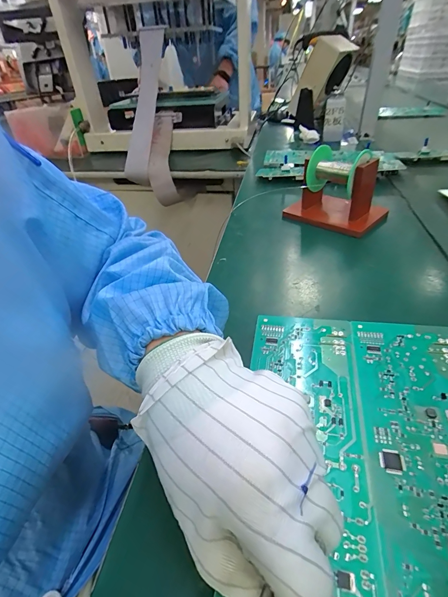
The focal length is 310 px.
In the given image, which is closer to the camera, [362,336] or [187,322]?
[187,322]

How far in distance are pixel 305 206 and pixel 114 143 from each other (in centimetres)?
91.7

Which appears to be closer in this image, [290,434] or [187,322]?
[290,434]

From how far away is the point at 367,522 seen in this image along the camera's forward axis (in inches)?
6.80

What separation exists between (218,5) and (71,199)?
147.6 cm

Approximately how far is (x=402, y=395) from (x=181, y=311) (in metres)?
0.169

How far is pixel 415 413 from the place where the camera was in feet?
0.705

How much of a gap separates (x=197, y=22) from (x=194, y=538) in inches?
56.70

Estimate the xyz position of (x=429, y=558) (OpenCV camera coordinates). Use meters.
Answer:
(0.105, 0.133, 0.160)

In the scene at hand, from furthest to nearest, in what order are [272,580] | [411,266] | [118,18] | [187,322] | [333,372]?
[118,18] → [411,266] → [333,372] → [187,322] → [272,580]

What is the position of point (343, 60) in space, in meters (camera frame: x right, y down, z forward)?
(0.383, -0.765, 1.003)

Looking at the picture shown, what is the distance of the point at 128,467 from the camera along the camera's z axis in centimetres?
34.0

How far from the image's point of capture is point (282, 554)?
12.1cm

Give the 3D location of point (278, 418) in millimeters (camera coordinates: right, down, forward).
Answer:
(27, 59, 154)

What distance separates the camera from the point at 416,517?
0.173m

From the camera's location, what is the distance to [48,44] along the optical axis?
4.097ft

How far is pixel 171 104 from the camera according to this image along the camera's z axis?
1201 millimetres

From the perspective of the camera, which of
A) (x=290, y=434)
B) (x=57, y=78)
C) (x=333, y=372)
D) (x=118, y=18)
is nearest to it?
(x=290, y=434)

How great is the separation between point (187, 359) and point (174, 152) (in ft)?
3.704

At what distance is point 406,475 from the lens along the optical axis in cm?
18.8

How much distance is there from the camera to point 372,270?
0.830 meters

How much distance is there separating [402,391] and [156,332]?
0.594 feet

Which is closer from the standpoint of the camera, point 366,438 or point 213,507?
point 213,507
